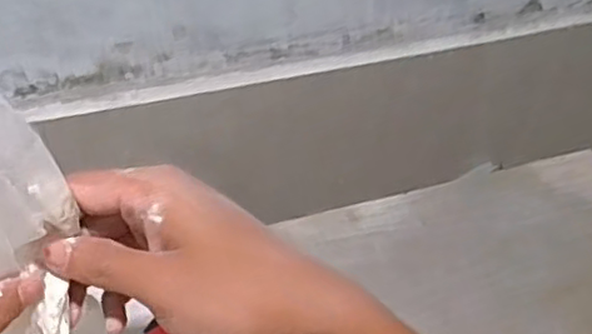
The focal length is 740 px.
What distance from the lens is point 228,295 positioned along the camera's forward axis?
31.3 cm

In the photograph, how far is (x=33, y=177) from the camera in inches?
11.74

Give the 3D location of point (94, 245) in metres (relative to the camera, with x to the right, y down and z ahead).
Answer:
(-0.093, 0.036, 0.326)

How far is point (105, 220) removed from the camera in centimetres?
34.9

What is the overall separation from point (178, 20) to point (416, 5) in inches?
11.59

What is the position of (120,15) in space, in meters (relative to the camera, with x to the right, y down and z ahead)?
(-0.188, -0.161, 0.773)

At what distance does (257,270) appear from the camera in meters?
0.316

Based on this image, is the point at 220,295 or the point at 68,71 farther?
the point at 68,71

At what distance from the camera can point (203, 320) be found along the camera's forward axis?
0.313 m

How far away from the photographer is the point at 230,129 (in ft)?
3.278

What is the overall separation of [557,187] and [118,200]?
520 mm

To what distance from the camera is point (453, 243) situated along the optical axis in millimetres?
661

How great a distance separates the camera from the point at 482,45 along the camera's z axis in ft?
3.368

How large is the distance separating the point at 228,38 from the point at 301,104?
0.173 m

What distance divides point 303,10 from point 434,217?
12.51 inches

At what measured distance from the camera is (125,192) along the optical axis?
1.062ft

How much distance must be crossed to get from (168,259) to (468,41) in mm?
771

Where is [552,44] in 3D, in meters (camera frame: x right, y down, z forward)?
(0.341, -0.165, 1.087)

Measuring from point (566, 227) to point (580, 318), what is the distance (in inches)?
3.87
